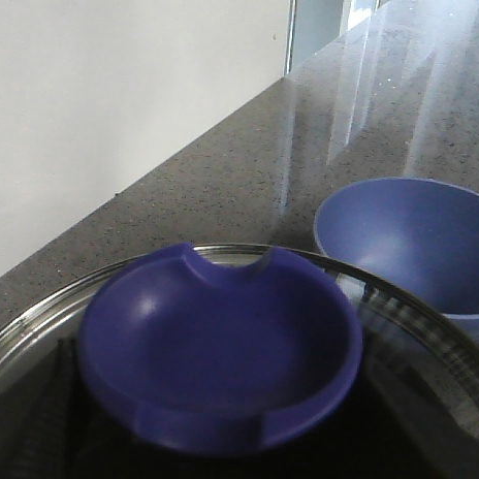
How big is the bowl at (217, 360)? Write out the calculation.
Real size ≈ 5.3 cm
Opposite edges: (78, 344), (360, 357)
Size in pixels = √((360 − 78)² + (357 − 344)²) = 282 px
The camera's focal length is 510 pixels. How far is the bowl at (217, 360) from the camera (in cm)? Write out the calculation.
Depth = focal length × real size ÷ size in pixels = 510 × 5.3 ÷ 282 = 9.6 cm
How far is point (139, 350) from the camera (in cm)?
10.2
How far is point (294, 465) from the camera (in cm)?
10.0
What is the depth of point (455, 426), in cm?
7.8
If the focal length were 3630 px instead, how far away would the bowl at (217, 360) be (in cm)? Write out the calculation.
Depth = focal length × real size ÷ size in pixels = 3630 × 5.3 ÷ 282 = 68.2 cm
